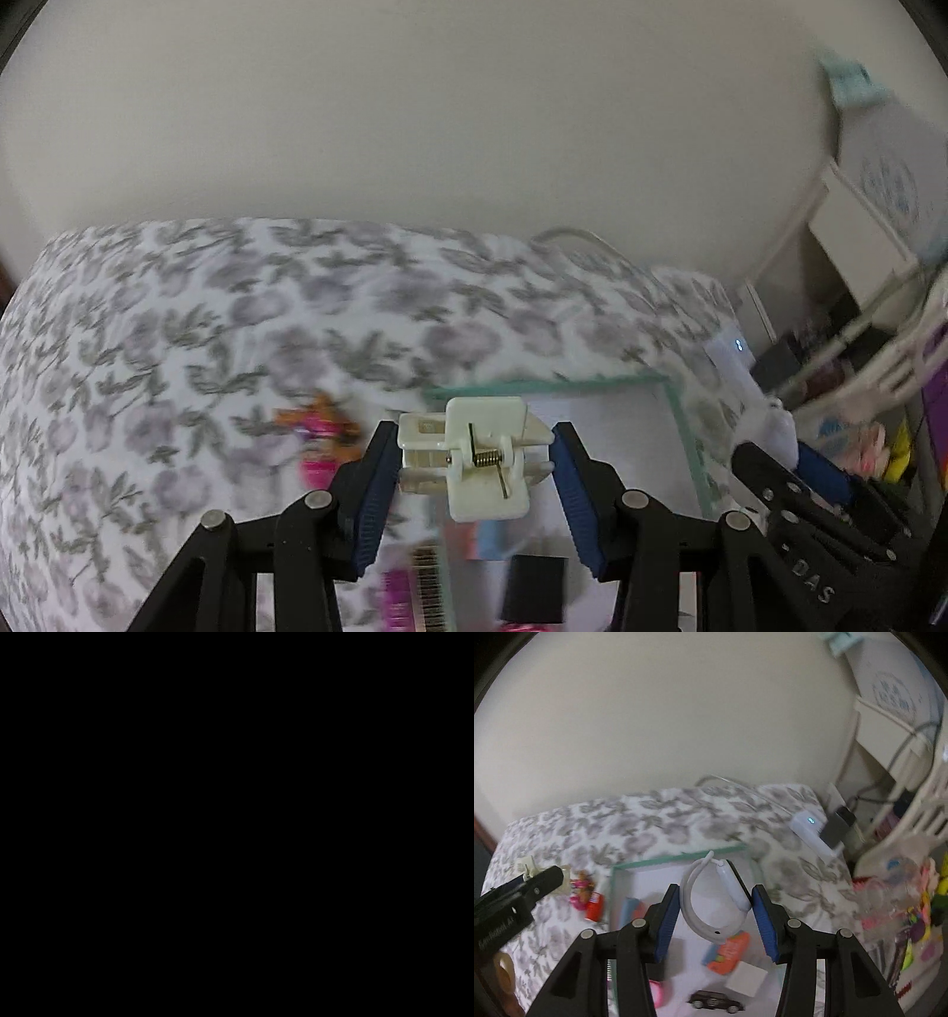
The distance separating the white wristband @ (711, 898) and the white cube @ (746, 979) is roughly 5.2 inches.
Of the red pack @ (595, 905) and the lit indicator @ (811, 820), the one with the larger depth is the lit indicator.
Straight-line distance, the lit indicator @ (811, 820) to the red pack @ (595, 905): 16.6 inches.
From the viewpoint of this photo, the white wristband @ (711, 898) is 10.6 inches away.
Judging by eye, pixel (771, 706) is 11.9 inches from the camera.
Measured point to point, pixel (771, 706) and pixel (651, 902) are 17.6 inches apart.
The camera depth at pixel (650, 886) is 11.2 inches.
Measured from the camera, pixel (701, 891) is 10.9 inches away.
